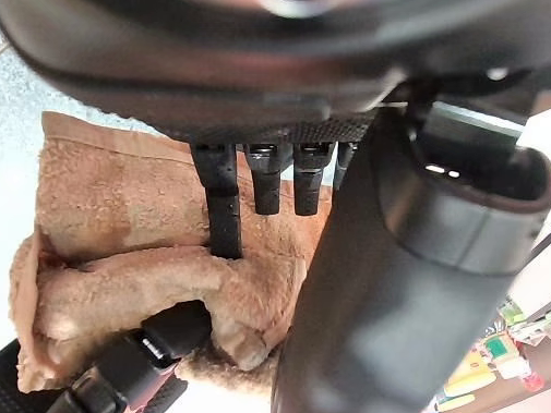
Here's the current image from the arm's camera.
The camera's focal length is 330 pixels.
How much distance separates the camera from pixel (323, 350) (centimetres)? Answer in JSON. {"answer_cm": 7.2}
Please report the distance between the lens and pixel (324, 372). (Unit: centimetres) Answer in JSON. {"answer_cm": 7.4}
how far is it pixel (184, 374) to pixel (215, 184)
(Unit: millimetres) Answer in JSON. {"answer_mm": 93}
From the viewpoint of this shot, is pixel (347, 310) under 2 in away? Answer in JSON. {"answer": false}
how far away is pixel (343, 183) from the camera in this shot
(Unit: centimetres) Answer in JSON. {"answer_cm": 6.9}
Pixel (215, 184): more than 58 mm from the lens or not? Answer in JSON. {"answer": true}
